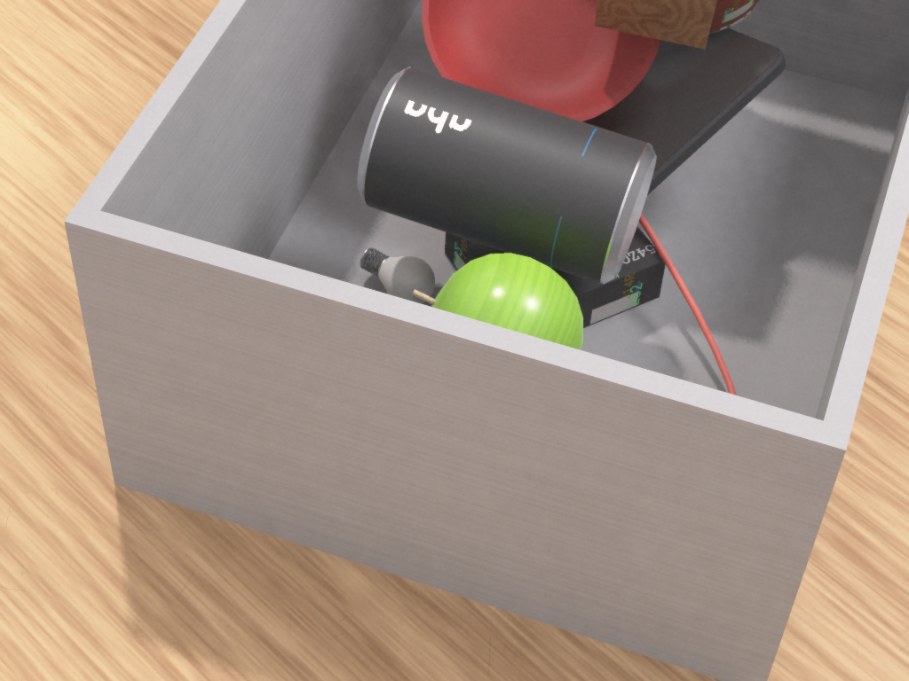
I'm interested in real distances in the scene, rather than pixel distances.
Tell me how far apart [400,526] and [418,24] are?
1.220ft

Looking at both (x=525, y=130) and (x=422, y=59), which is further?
(x=422, y=59)

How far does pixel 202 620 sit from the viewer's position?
29.48 inches

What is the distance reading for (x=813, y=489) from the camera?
24.69 inches

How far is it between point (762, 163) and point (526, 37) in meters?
0.16

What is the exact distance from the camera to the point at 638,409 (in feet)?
2.06

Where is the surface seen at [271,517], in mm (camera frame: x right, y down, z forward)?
(-80, 77, 768)

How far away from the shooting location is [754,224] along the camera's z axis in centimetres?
91.0

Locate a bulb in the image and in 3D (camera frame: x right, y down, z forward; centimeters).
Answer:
(399,274), at (-2.6, -3.2, 84.8)

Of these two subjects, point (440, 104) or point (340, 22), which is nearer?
point (440, 104)

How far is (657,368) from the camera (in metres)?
0.84

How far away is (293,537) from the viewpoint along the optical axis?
0.77 metres

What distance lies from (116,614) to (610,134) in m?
0.30

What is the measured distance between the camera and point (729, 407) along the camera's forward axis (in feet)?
2.02

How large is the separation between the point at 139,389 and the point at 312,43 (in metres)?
0.21

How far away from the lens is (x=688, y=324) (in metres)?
0.86

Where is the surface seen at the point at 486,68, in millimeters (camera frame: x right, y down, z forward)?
(16, -132, 852)
